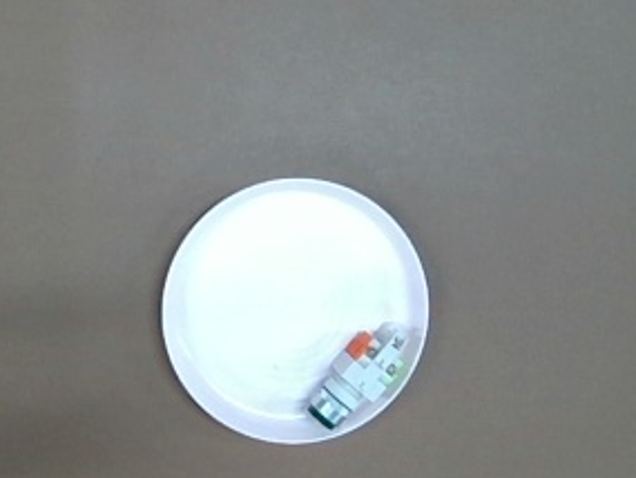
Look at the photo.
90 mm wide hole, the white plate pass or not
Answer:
No
